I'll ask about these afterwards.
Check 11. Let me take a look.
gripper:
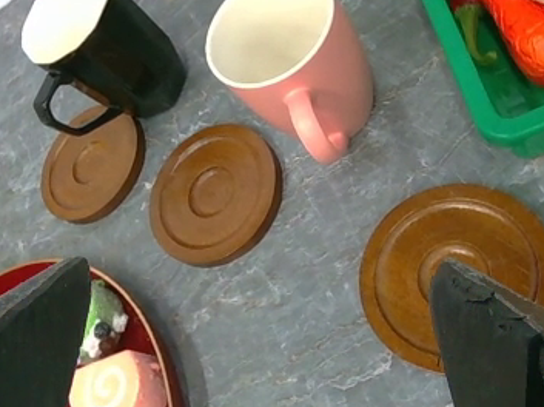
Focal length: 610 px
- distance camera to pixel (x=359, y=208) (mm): 392
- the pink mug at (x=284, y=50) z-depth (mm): 393
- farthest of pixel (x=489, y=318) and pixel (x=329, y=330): pixel (x=329, y=330)
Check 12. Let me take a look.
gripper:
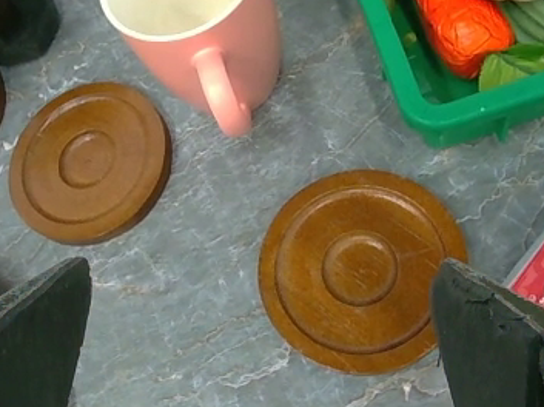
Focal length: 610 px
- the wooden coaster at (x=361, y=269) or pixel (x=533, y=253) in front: pixel (x=533, y=253)
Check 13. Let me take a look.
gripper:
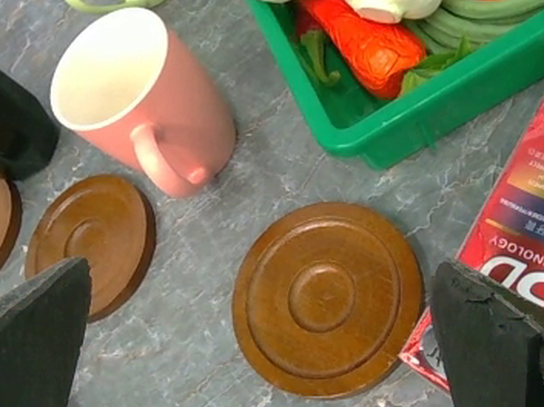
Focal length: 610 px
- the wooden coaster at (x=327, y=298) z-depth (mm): 332
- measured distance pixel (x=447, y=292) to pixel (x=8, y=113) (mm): 397
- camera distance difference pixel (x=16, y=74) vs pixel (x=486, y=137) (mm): 232
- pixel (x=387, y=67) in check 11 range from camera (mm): 421
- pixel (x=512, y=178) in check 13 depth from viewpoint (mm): 279
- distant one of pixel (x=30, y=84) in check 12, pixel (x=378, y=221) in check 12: pixel (x=30, y=84) in check 12
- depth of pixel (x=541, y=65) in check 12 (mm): 310
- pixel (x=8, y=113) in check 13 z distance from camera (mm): 445
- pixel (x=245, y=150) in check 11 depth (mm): 439
